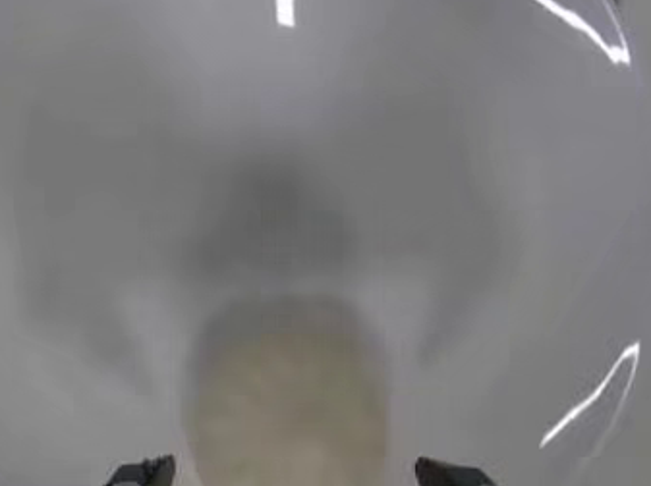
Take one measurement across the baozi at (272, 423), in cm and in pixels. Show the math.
Actual size ≈ 8.4 cm
Opposite edges: (190, 423), (385, 423)
Size in the image = 385 - 190 = 195 px
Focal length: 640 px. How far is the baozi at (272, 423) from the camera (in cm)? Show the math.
Distance from the camera = focal length · actual size / size in the image = 640 · 8.4 / 195 = 27.6 cm
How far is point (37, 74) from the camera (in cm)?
25.1
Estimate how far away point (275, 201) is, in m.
0.27
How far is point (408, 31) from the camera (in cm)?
27.8
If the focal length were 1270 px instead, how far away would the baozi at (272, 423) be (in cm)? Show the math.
Distance from the camera = focal length · actual size / size in the image = 1270 · 8.4 / 195 = 54.7 cm
